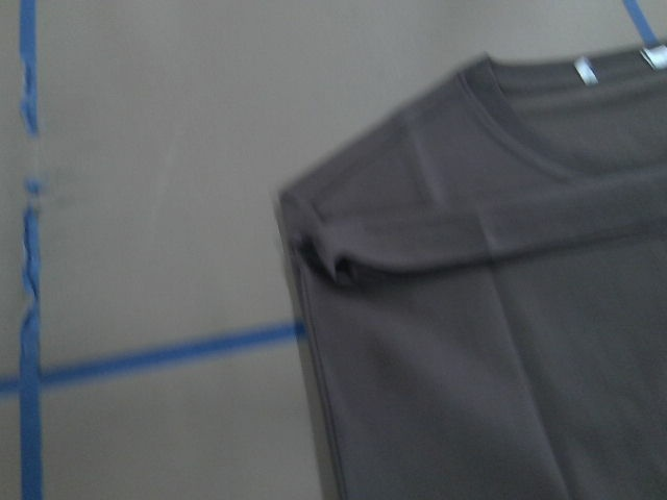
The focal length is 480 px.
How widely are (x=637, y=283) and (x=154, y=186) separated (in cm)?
27.4

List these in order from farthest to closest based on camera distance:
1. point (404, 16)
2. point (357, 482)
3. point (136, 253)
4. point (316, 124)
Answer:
point (404, 16)
point (316, 124)
point (136, 253)
point (357, 482)

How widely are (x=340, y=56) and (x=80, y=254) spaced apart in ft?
0.638

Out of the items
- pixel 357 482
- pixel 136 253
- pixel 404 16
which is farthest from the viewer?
pixel 404 16

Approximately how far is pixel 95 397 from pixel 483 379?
192mm

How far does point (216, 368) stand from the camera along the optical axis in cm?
24.4

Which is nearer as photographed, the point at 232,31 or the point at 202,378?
the point at 202,378

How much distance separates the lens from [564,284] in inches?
10.43

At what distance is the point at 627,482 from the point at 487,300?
0.109 meters

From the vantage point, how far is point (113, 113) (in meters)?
0.288

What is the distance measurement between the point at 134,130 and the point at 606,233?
0.279m

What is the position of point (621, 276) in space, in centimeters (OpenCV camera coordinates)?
(15.9, 1.3, 26.8)

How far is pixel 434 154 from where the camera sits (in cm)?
28.8

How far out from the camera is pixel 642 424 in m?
0.243

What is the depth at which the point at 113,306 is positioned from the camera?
0.251m

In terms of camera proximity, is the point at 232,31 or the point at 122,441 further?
the point at 232,31

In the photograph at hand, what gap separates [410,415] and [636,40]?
0.954ft

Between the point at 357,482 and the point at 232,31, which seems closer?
the point at 357,482

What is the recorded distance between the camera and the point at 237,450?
0.232 metres

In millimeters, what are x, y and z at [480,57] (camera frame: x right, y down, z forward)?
(95, -126, 313)

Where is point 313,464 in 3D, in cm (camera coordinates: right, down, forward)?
(-1.0, 10.1, 23.1)

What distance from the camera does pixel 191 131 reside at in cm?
28.6

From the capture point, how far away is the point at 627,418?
244mm
